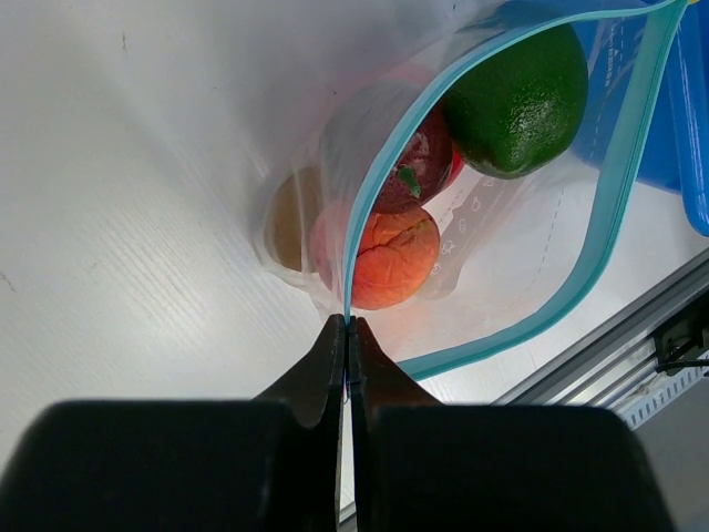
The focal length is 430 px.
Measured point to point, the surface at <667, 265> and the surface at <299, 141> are 40 centimeters apart.
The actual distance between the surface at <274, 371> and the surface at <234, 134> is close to 17 centimeters.
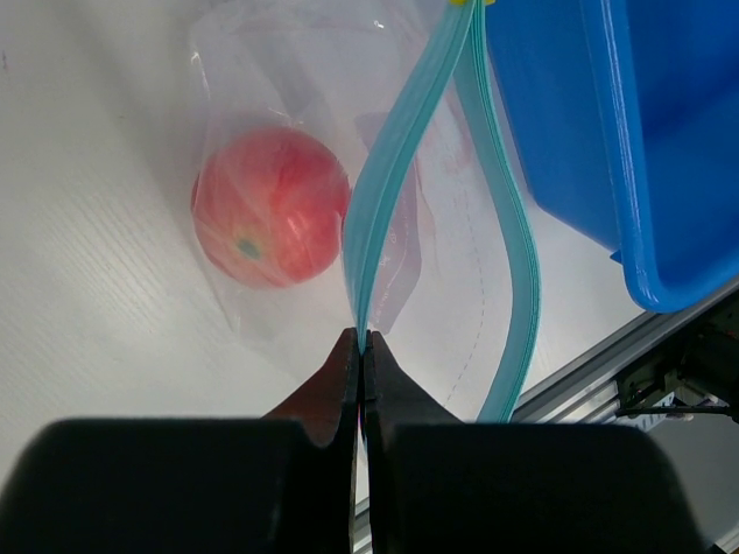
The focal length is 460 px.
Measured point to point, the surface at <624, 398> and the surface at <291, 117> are 44 centimeters apart.
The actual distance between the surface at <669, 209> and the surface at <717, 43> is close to 17 centimeters.
